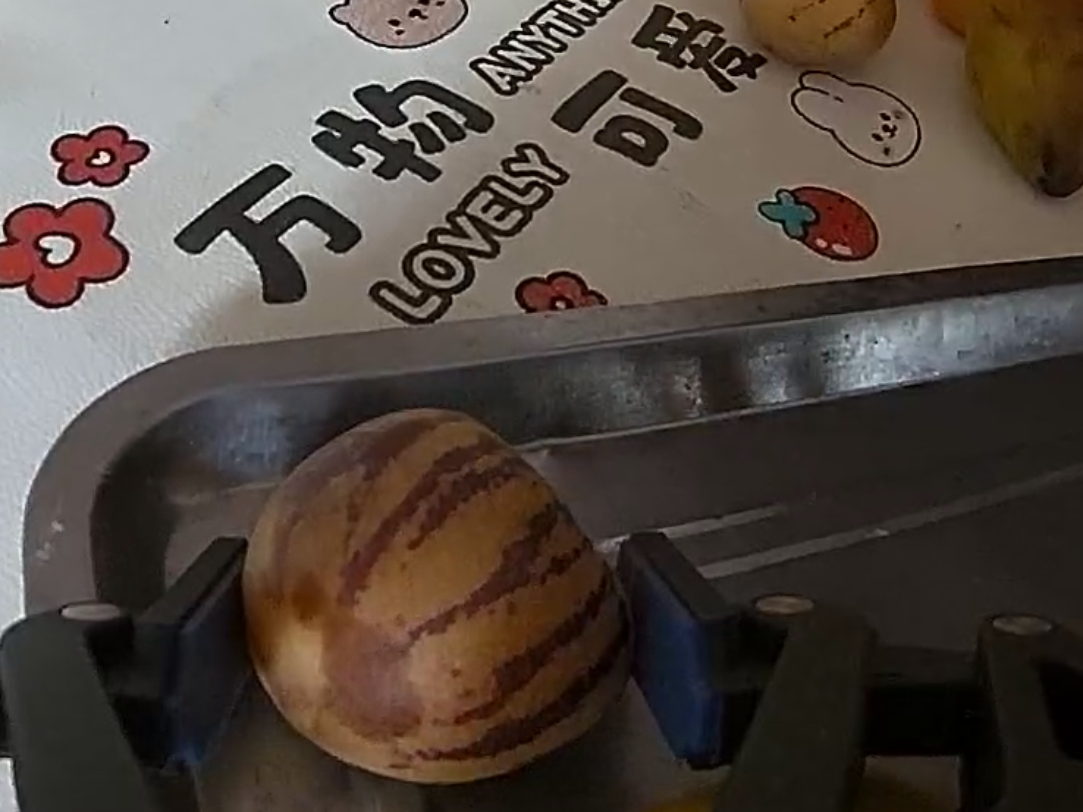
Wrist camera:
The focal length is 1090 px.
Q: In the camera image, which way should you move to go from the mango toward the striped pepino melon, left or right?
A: Left.
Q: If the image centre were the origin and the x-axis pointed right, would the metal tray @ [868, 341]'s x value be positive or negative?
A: Positive.
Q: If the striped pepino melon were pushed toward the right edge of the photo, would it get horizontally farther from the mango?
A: No.
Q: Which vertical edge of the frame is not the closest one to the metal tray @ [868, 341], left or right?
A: Left.
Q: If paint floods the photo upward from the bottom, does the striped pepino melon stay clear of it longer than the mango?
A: No.
